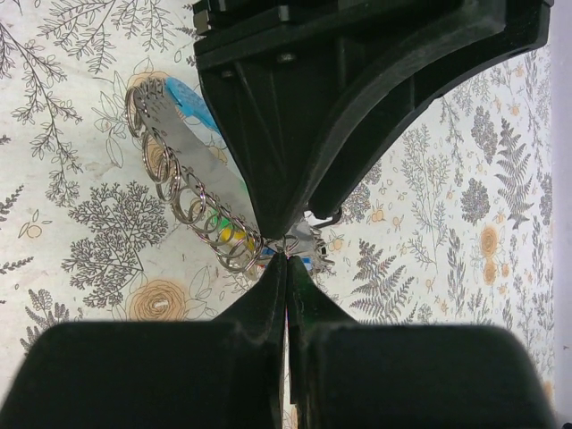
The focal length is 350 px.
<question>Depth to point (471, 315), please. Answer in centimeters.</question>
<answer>43.4 cm</answer>
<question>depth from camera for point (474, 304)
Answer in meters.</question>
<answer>0.437 m</answer>
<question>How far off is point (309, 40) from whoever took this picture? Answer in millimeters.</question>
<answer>100 mm</answer>
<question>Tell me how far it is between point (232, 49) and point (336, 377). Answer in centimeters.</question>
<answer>11.2 cm</answer>
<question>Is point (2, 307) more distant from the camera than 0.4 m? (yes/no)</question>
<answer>no</answer>
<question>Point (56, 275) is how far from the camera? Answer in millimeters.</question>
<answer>213 mm</answer>
